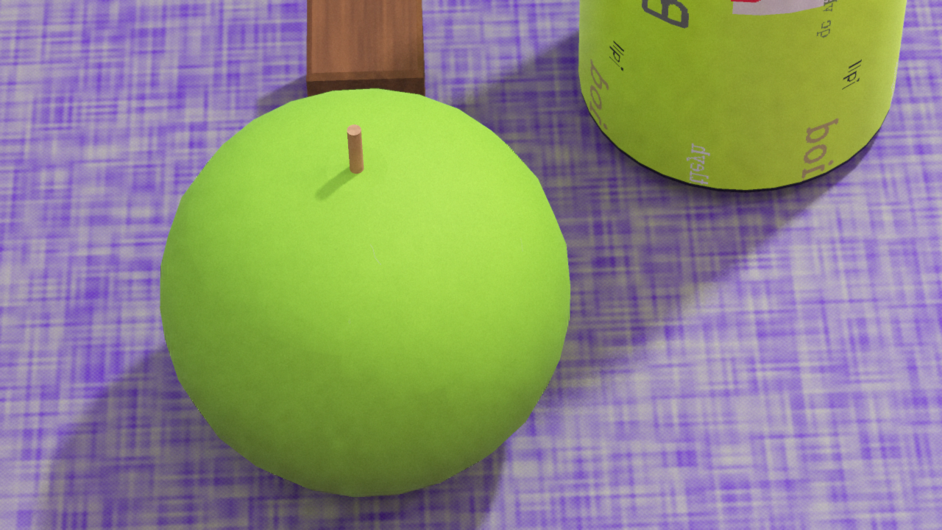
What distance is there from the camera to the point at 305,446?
1.743 feet

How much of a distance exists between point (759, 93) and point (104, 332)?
13.7 cm

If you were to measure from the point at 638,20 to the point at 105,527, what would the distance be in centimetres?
14.1

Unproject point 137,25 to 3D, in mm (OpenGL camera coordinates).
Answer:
(-72, 52, -647)

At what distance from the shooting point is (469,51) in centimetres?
64.1

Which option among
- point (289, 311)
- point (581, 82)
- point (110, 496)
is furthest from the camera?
point (581, 82)

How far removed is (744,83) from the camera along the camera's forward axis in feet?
1.916

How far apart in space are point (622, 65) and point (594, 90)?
0.019 meters

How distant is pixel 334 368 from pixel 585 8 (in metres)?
0.119

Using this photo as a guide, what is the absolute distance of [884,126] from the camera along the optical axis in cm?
62.5

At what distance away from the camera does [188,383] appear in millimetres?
544

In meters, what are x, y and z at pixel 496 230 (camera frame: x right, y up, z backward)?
(0.004, 0.006, -0.529)

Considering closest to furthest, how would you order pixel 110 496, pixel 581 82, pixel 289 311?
1. pixel 289 311
2. pixel 110 496
3. pixel 581 82

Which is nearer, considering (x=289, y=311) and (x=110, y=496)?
(x=289, y=311)

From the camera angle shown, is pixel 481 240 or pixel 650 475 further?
pixel 650 475

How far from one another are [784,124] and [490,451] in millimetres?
97

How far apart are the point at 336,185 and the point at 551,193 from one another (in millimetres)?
98

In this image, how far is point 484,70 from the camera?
63.7cm

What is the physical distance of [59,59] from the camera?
0.641m

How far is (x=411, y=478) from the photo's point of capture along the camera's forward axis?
54.0 cm

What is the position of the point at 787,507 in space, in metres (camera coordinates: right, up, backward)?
(0.060, -0.046, -0.566)

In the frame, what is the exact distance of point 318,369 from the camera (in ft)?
1.709
